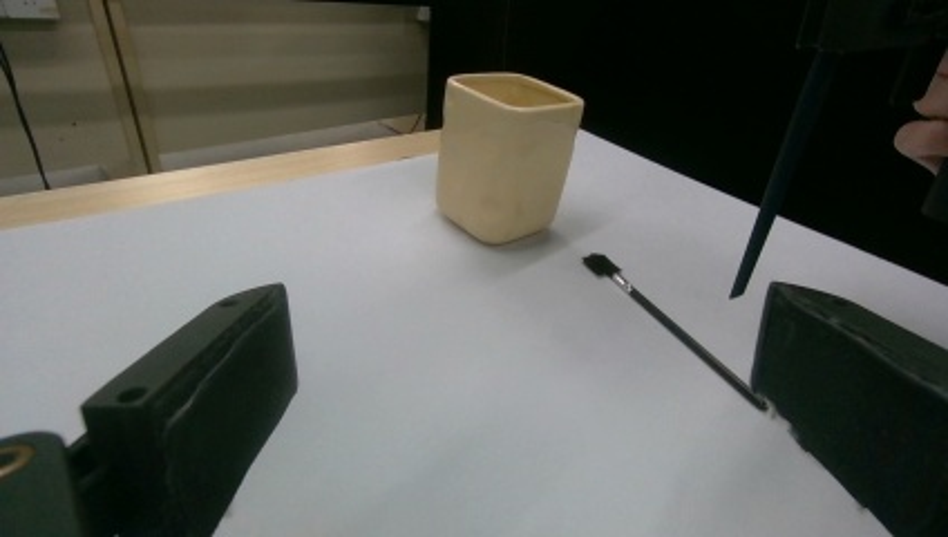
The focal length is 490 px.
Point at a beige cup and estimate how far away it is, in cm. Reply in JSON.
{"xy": [510, 117], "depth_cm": 31.6}
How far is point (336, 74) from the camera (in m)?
1.55
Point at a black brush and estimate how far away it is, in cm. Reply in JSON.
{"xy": [598, 262], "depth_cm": 37.8}
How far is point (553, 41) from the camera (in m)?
1.18
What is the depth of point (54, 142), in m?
1.16
